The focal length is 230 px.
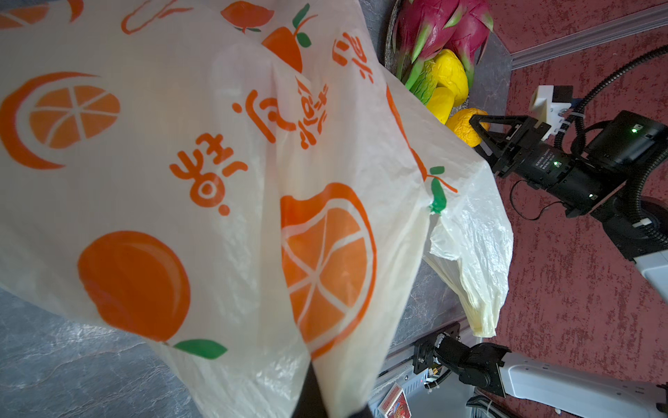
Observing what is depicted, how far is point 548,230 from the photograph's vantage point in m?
0.67

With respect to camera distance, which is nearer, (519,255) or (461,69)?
(461,69)

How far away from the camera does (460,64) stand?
1.342 ft

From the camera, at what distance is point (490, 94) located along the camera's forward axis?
0.62 meters

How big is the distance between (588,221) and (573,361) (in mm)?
346

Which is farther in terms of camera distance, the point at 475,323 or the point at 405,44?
the point at 405,44

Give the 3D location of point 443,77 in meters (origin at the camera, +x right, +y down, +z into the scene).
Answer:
(0.200, -0.215, 0.413)

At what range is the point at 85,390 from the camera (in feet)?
0.67

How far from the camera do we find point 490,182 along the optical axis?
16.9cm

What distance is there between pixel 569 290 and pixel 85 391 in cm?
95.6

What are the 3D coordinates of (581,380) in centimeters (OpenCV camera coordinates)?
(38.4, 24.8, 35.7)

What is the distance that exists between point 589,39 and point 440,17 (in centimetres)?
62.5

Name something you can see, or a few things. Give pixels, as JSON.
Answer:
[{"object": "plastic bag", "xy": [234, 253]}]

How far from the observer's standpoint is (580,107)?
1.150 feet

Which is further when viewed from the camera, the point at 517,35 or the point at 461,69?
the point at 517,35

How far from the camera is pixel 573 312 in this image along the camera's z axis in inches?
24.35

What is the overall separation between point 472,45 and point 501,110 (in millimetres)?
369

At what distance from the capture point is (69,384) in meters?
0.20
